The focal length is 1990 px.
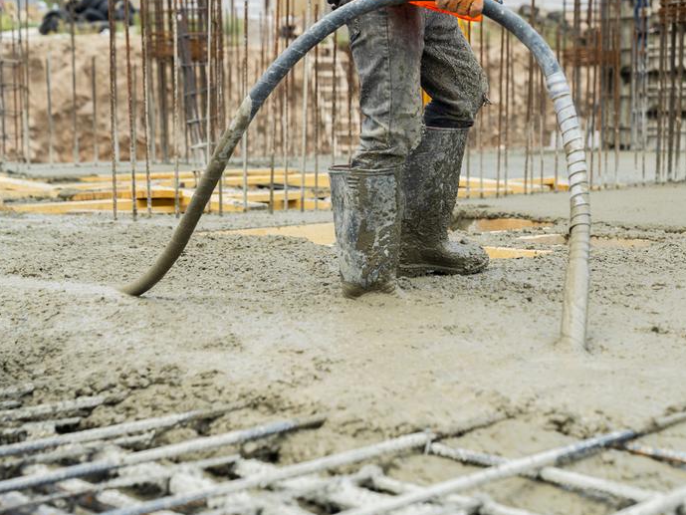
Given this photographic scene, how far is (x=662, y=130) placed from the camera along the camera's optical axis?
15348mm

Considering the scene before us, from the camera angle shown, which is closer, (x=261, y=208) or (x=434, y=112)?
(x=434, y=112)

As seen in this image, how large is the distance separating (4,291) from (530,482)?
295cm

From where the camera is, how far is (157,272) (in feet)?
16.8

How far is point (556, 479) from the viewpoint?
9.09 ft

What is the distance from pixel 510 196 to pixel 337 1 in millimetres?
6997

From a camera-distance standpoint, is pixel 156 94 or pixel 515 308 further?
pixel 156 94

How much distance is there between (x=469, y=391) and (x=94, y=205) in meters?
8.15

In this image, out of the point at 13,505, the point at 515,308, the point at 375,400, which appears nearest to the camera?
the point at 13,505

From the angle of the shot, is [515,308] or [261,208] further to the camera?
[261,208]

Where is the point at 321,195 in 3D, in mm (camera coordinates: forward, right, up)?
(13461, -148, 418)

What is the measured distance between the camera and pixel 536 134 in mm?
32829

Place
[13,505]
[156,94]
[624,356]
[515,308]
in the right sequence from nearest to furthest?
[13,505]
[624,356]
[515,308]
[156,94]

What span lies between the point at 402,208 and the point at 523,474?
242 cm

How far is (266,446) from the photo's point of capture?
3.14 meters

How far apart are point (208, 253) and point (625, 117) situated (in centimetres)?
2197

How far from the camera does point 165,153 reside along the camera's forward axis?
848 inches

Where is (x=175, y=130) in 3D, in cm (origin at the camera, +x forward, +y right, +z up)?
(970, -82, 62)

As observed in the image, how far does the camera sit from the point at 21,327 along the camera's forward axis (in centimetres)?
461

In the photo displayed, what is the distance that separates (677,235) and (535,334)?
156 inches

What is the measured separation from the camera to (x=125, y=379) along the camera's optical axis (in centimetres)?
378

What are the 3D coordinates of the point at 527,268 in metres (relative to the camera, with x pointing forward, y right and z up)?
(6.26, 0.58, -0.03)

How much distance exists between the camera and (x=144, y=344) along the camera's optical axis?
4.22 metres
